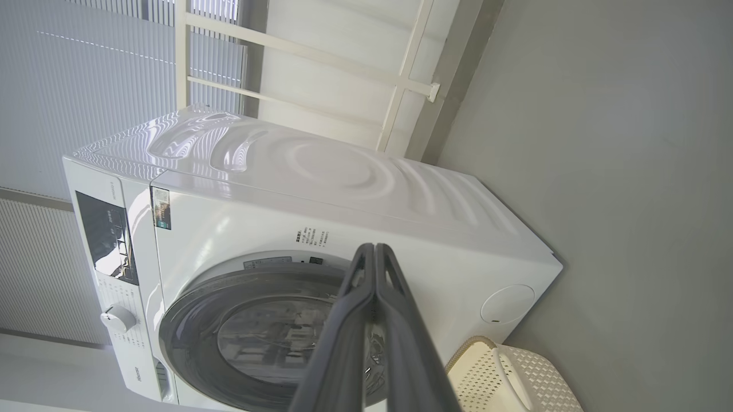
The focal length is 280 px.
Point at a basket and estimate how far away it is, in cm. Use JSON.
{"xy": [484, 378], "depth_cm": 54.6}
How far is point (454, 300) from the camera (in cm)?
46.8
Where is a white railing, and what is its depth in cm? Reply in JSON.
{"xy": [194, 20], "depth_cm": 73.3}
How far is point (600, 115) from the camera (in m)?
0.45
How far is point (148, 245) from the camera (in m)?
0.38
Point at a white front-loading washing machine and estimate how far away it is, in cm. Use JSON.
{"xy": [232, 205], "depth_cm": 36.0}
